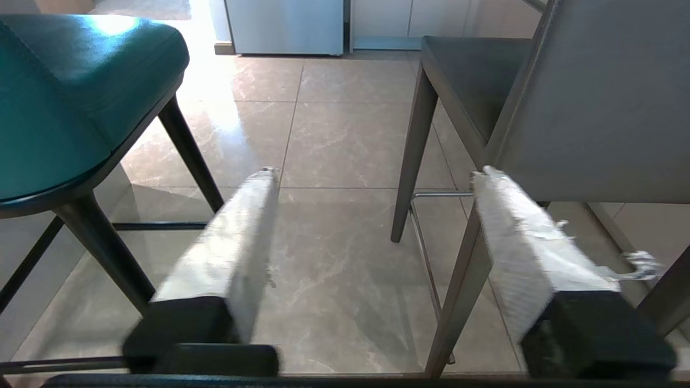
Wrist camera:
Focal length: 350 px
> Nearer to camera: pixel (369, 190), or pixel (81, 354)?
pixel (81, 354)
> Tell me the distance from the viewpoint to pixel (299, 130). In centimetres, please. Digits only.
141.0
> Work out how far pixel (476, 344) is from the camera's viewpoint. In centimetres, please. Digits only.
78.9
